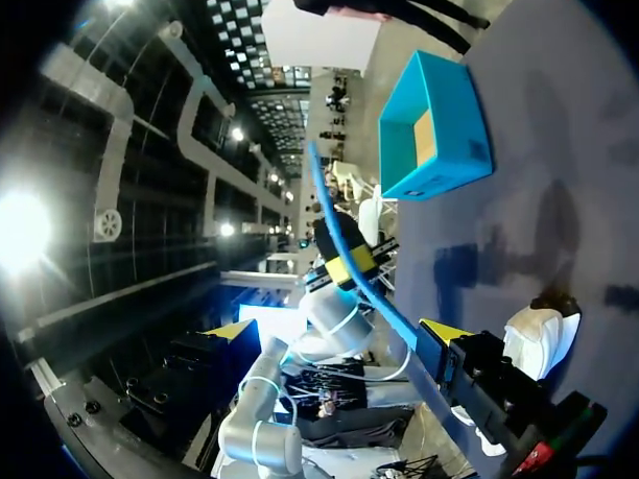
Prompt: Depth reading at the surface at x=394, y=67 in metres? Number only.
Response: 2.64

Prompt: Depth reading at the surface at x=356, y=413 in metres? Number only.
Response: 1.94

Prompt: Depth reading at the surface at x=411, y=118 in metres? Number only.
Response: 0.63

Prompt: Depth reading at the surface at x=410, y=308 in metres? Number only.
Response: 0.72

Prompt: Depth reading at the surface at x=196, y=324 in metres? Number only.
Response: 5.44

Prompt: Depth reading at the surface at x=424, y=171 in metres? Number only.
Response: 0.39

